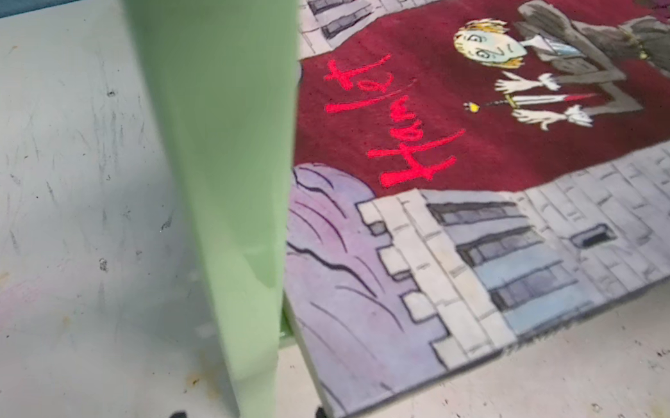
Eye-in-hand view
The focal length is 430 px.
**Question:** The spot at pixel (54, 62) or the spot at pixel (52, 168), farther from camera? Tell me briefly.
**Answer:** Probably the spot at pixel (54, 62).

**Question:** The spot at pixel (569, 201) or the spot at pixel (69, 125), farther from camera? Tell me briefly.
**Answer:** Probably the spot at pixel (69, 125).

**Question:** The spot at pixel (476, 65) or the spot at pixel (27, 367), farther from camera? Tell me briefly.
**Answer:** Probably the spot at pixel (27, 367).

**Question:** depth of the spot at pixel (366, 187)
No need to be exact. Tell me briefly.
**Answer:** About 12 cm.

